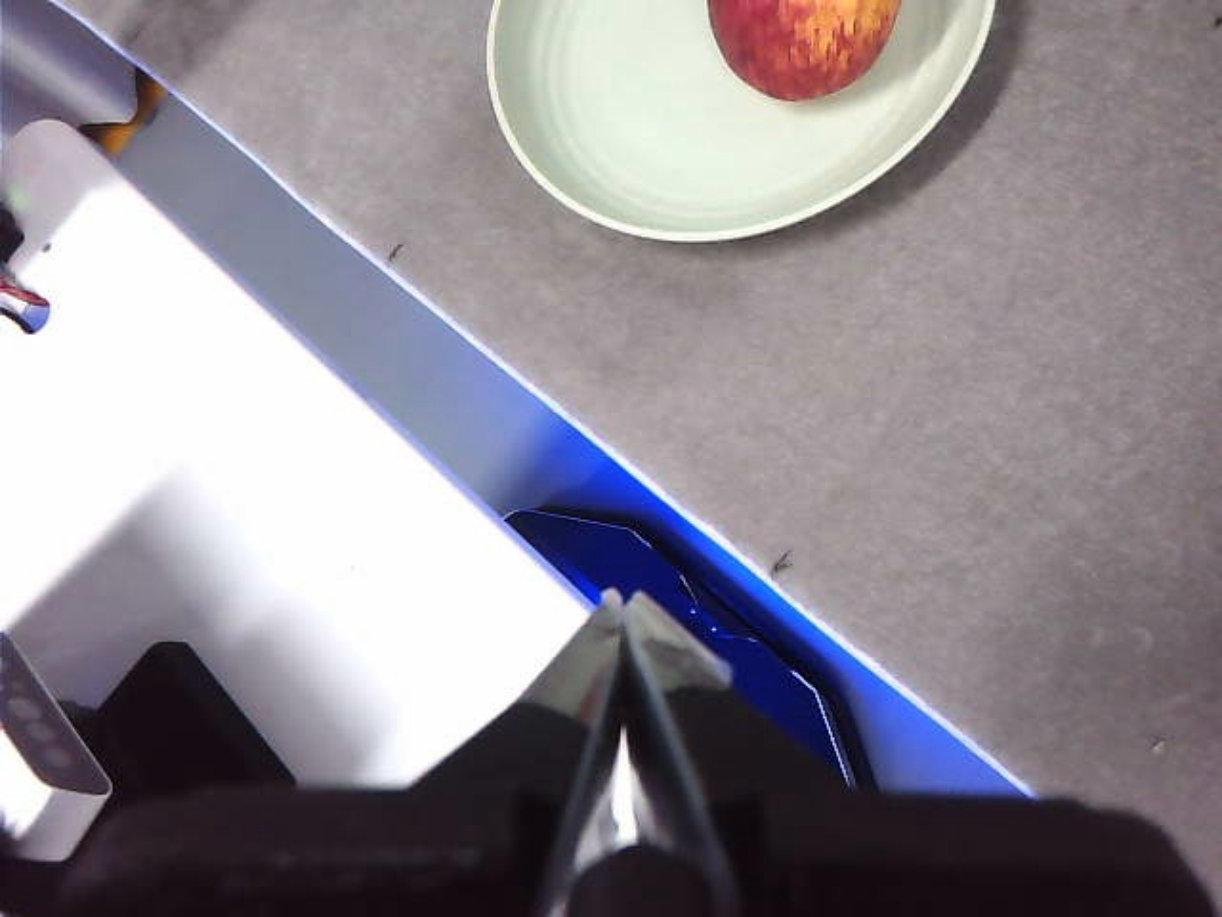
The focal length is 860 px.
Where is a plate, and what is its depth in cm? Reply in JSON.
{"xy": [629, 132], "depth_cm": 36.5}
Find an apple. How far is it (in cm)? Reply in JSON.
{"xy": [800, 39], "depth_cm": 29.7}
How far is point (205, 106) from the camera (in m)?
0.438
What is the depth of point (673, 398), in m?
0.337
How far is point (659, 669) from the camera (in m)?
0.105
